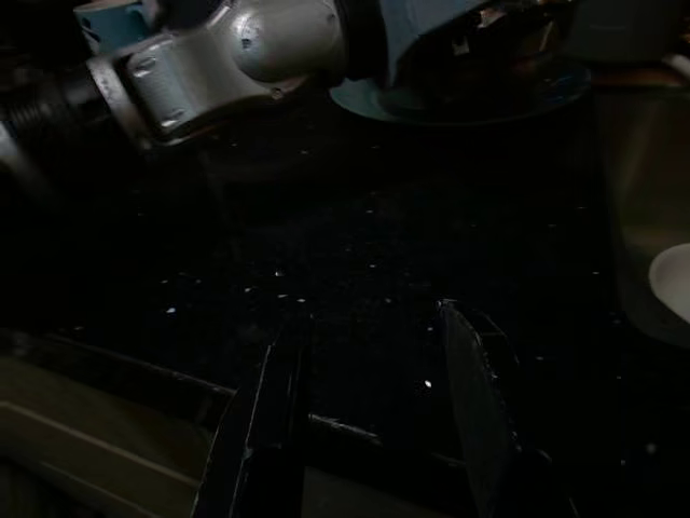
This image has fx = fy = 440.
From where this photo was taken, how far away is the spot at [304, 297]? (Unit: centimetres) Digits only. 18.5
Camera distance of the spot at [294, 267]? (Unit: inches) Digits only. 8.2
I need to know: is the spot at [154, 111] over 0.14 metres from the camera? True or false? True
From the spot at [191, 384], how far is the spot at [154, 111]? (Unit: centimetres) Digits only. 11.9
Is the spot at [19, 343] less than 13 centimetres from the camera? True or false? False
